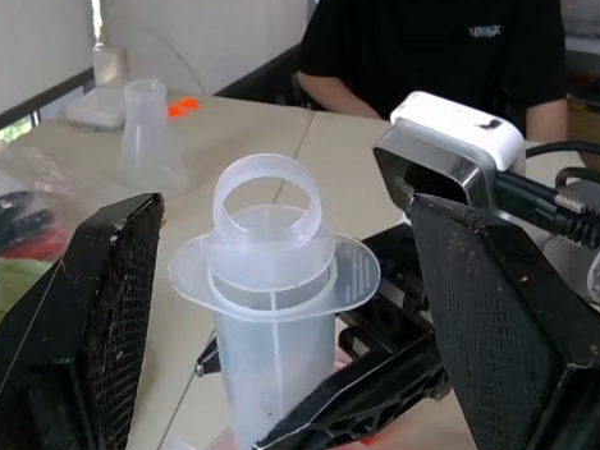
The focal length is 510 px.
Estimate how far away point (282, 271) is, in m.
0.13
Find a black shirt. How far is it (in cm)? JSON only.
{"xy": [479, 42], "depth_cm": 99.3}
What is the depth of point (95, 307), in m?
0.07
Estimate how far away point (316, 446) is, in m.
0.15
